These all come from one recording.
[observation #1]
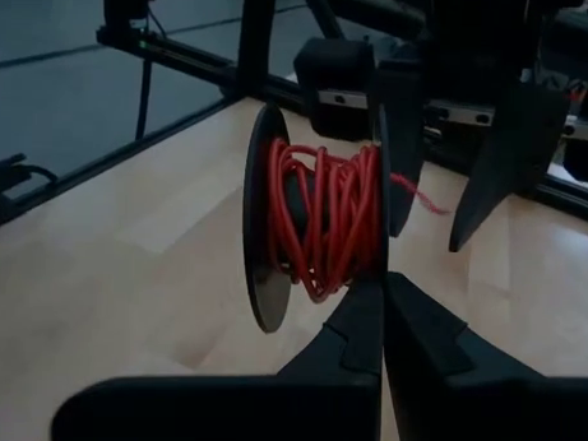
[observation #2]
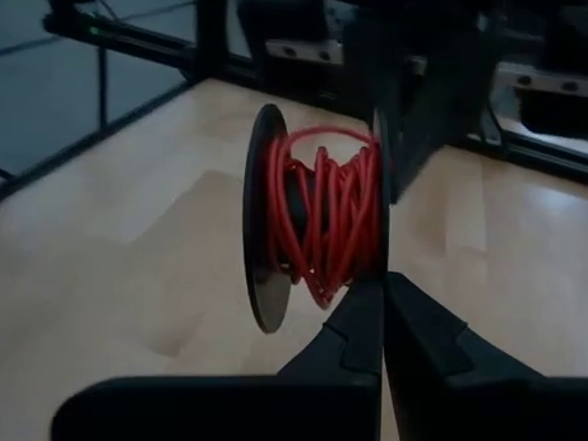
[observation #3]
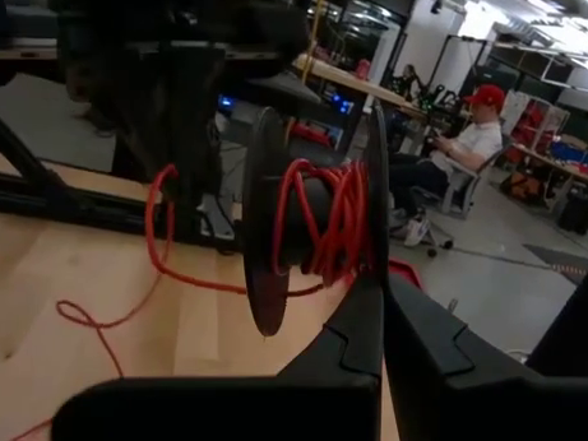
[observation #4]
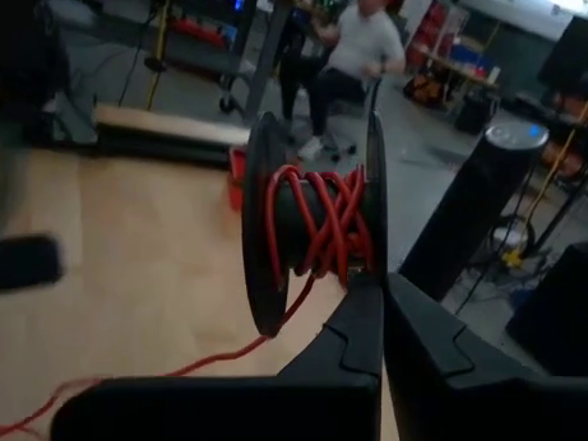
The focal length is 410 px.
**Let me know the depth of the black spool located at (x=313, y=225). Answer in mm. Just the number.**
114

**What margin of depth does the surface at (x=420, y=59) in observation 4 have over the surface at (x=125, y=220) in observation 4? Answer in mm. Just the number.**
4578

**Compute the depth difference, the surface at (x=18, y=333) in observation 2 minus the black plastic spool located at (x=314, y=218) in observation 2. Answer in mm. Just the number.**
161

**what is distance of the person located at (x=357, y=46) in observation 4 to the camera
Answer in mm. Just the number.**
2764

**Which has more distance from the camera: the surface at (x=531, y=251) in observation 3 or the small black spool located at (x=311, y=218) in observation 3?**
surface at (x=531, y=251) in observation 3

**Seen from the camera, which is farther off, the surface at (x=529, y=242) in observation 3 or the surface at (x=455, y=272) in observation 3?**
surface at (x=529, y=242) in observation 3

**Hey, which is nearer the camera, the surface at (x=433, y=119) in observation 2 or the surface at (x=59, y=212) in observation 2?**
surface at (x=433, y=119) in observation 2

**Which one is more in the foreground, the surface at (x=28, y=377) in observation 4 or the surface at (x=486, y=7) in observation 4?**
surface at (x=28, y=377) in observation 4

